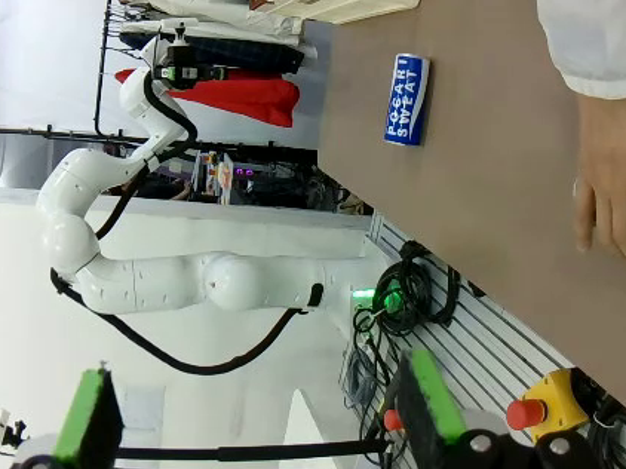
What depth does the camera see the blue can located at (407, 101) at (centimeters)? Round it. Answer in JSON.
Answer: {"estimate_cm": 75}
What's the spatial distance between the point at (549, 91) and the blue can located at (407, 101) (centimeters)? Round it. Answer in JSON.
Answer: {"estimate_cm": 27}
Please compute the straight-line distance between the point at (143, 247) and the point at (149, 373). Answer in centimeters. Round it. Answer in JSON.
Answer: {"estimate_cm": 52}
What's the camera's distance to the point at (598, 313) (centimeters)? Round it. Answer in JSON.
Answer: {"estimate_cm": 44}
